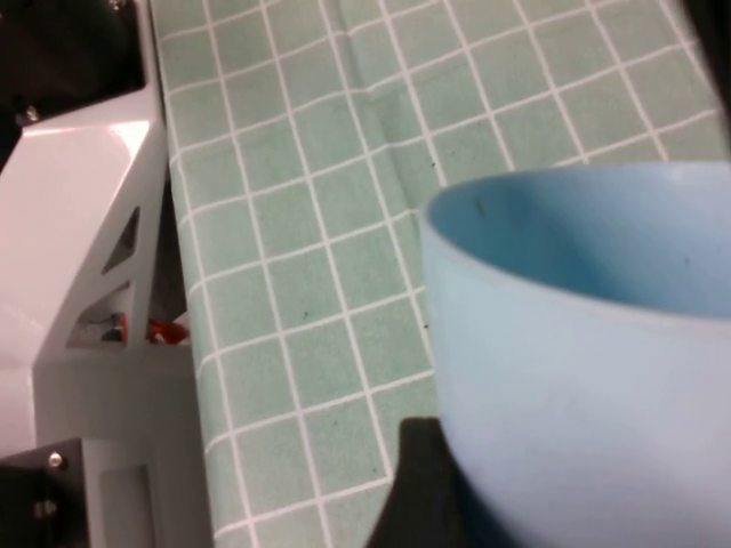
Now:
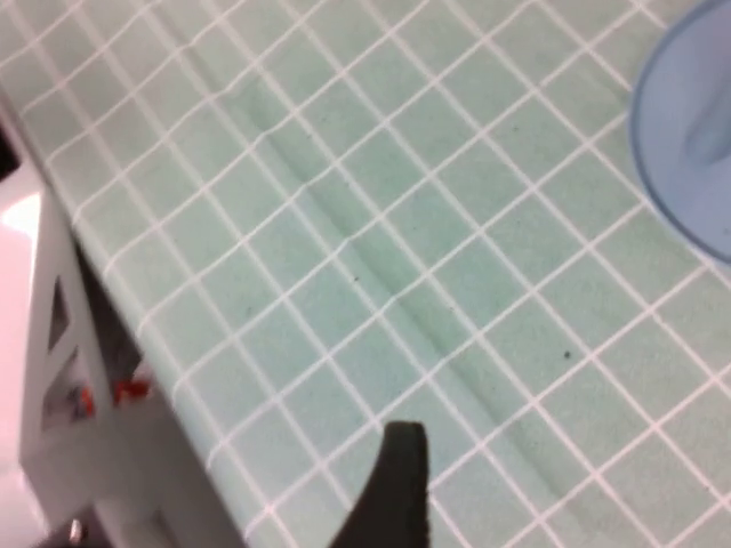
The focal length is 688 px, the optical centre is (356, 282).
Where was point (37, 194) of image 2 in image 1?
[148, 121]
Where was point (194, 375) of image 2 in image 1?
[228, 355]
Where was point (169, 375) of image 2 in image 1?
[205, 344]
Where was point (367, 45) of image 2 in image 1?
[525, 94]
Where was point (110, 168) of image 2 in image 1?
[227, 123]
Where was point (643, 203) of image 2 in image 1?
out of view
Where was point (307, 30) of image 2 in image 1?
[469, 59]
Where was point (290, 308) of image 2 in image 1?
[348, 329]
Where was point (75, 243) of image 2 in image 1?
[167, 181]
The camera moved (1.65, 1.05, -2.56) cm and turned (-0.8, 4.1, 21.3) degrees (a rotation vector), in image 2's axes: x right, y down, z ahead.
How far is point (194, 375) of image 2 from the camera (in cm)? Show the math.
Same point in image 1: (228, 355)
Lens distortion: small
Corrected for the turn = (228, 355) rotated by (0.8, -4.1, -21.3) degrees = (212, 398)
Parallax in y = 398 - 375 = 23 px
Pixels from centre = 398 - 282 = 116 px
Depth = (focal length · move down - pixels from centre · move ahead) / parallax = (688 · 1.05 - 116 · (-2.56)) / 23 = (722.4 - (-296.96)) / 23 = 1019.36 / 23 = 44.3 cm
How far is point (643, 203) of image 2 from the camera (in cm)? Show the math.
Same point in image 1: out of view, so can't triangulate
Depth by eye ≈ 40.1 cm
